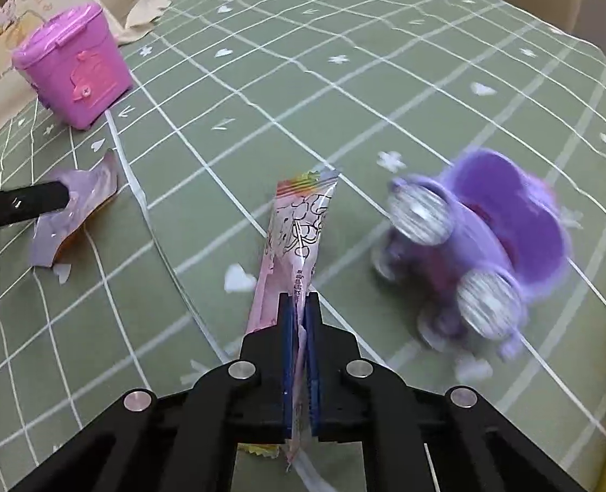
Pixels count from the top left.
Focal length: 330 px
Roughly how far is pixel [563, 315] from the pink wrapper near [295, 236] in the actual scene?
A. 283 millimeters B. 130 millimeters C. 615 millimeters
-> B.
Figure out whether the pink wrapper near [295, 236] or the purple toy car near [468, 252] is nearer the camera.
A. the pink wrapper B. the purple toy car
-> B.
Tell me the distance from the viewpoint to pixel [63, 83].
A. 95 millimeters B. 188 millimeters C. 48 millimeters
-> B.
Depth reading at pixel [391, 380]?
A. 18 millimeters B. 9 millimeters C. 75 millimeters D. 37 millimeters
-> C.
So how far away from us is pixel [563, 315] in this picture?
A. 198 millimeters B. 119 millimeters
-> B.
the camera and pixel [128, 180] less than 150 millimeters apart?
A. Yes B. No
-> B.
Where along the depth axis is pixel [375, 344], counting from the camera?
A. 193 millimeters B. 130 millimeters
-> B.
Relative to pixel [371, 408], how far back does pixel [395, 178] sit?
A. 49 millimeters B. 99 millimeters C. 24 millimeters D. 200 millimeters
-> B.
